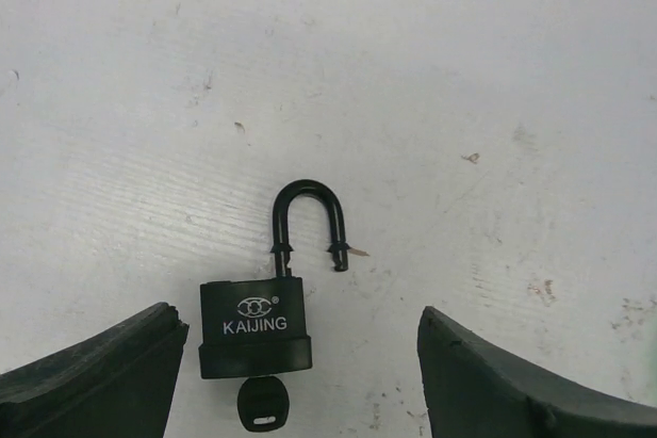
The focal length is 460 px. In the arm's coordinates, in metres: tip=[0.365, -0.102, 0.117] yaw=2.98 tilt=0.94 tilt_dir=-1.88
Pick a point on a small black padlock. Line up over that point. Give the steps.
Small black padlock: at (256, 345)
Going straight down, the gripper lands at: (270, 301)
Gap right in the picture ≈ -0.007 m
Gap up in the picture ≈ -0.021 m
Picture right, in the arm's axes = (cos(yaw), sin(yaw)) = (cos(2.98), sin(2.98)) = (-0.987, 0.161)
Picture up, in the arm's axes = (-sin(yaw), cos(yaw)) = (-0.161, -0.987)
Move = gap right × picture right + gap up × picture up = -0.007 × (-0.987, 0.161) + (-0.021) × (-0.161, -0.987) = (0.010, 0.020) m
New position = tip + move = (0.365, -0.102) + (0.010, 0.020) = (0.375, -0.082) m
Distance to move = √(0.010² + 0.020²) = 0.022 m
Lined up already (within 0.02 m)? 0.022 ≥ 0.02, so no
